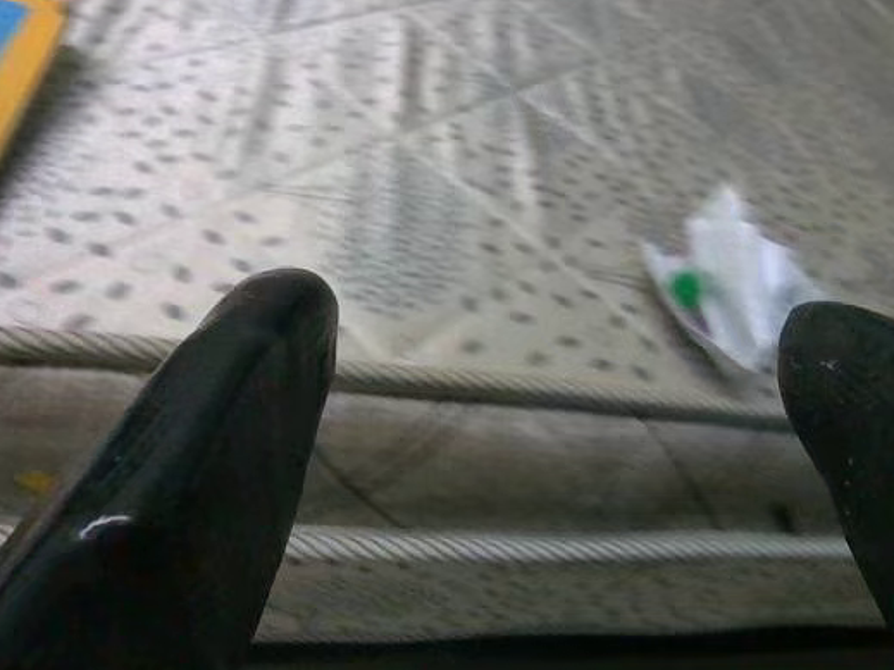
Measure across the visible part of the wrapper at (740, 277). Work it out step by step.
Actual size ≈ 5.8 cm
Edges: (683, 331), (777, 243)
Size in the image = sqrt((777 - 683)^2 + (331 - 243)^2) = 129 px
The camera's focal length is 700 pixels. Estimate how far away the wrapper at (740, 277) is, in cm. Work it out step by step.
Distance = focal length * actual size / size in the image = 700 * 5.8 / 129 = 31.5 cm
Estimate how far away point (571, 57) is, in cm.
48.4
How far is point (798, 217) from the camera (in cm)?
43.7
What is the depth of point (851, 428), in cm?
8.3
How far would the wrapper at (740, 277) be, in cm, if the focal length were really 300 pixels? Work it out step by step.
Distance = focal length * actual size / size in the image = 300 * 5.8 / 129 = 13.5 cm
